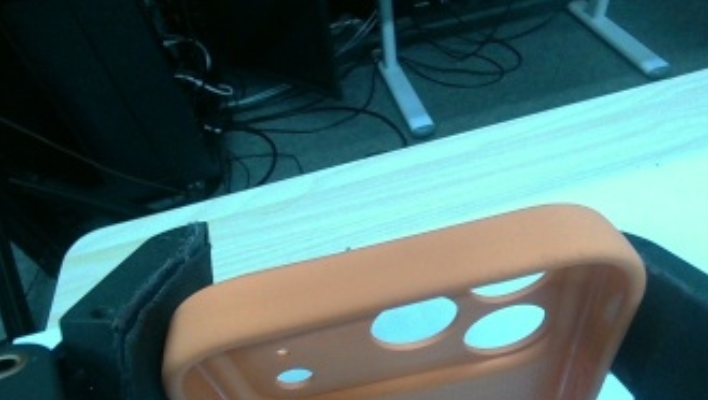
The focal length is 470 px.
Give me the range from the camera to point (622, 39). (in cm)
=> Roughly 151.1 centimeters.
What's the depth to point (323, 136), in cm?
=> Close to 145.5 centimeters.
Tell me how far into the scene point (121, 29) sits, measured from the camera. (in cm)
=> It's about 96.5 centimeters away.
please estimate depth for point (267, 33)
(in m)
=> Depth: 1.340 meters.
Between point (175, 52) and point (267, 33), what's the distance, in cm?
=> They're about 27.3 centimeters apart.
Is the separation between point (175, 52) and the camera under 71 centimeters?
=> no
